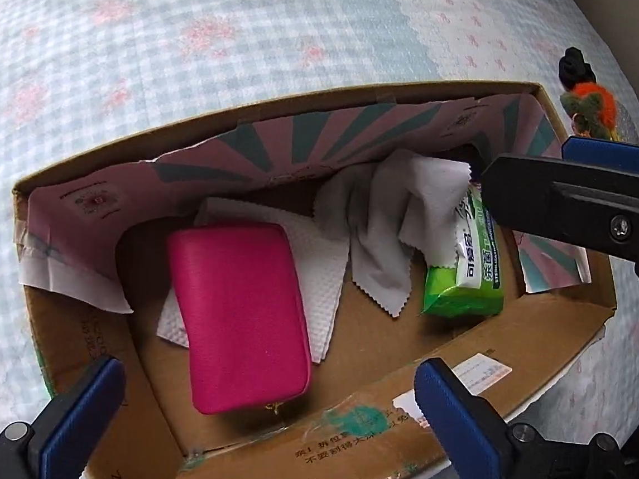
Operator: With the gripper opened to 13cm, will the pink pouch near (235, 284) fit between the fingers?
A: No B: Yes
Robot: B
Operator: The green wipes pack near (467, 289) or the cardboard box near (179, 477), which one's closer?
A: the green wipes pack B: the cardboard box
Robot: B
